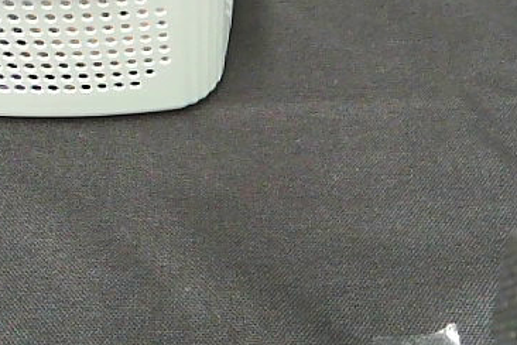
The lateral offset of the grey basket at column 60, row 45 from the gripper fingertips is 9.6 cm left.
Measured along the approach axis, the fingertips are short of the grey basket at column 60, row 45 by 30.6 cm.
